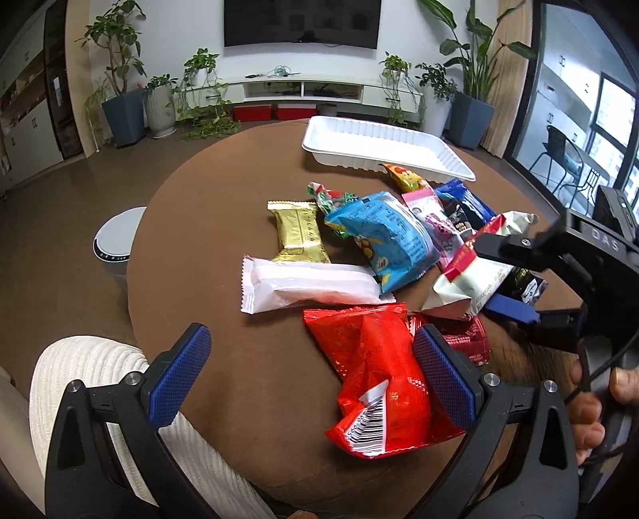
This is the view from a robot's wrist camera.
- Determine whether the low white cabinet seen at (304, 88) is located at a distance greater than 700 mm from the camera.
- Yes.
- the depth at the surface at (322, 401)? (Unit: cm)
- The camera is 14.7 cm from the surface at (322, 401).
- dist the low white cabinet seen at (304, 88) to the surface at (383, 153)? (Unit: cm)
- approx 183.0 cm
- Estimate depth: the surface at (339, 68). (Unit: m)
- About 1.670 m from the camera.
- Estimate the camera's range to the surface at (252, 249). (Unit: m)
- About 0.241 m from the camera.
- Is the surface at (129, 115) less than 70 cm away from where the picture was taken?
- No.
